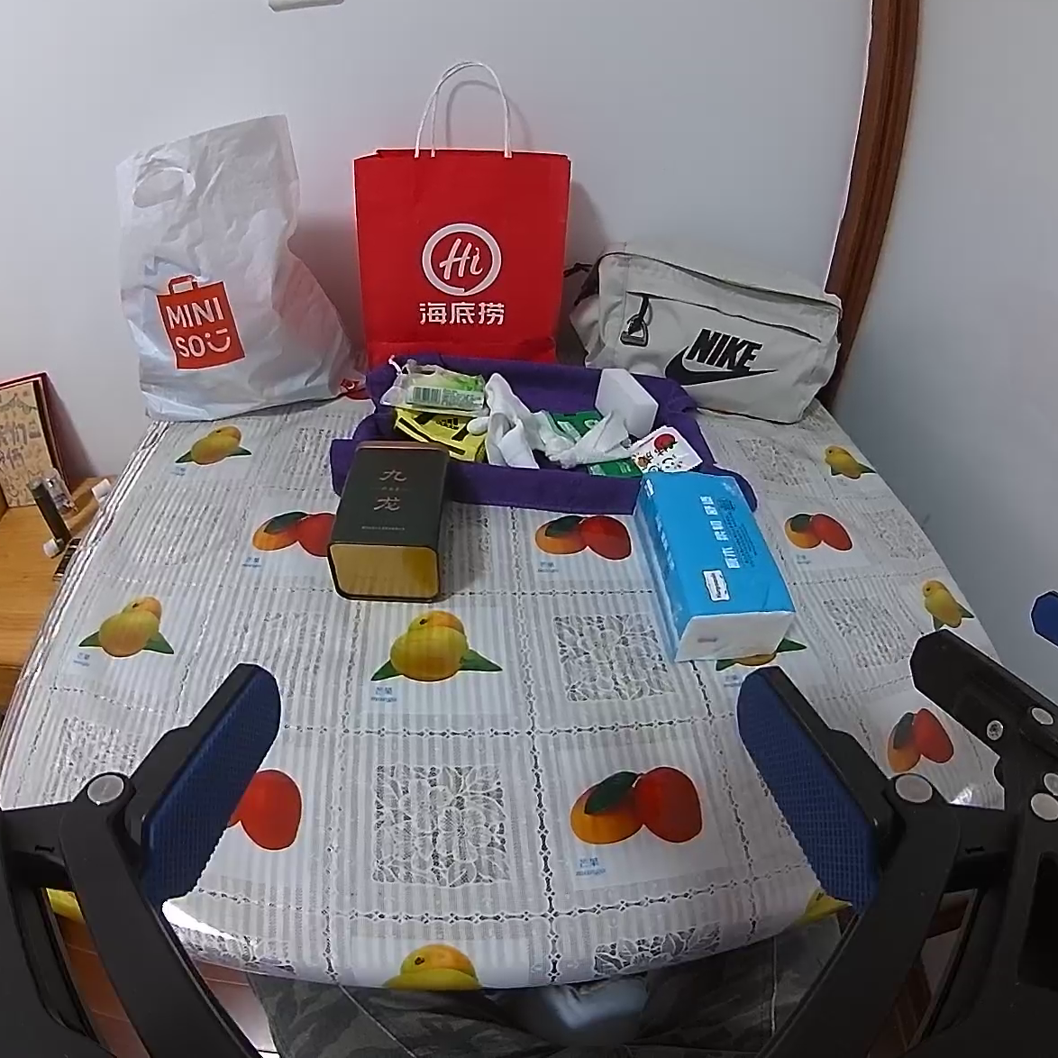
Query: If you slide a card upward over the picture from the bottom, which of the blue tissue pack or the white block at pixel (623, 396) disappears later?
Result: The white block.
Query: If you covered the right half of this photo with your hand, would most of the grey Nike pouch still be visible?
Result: No.
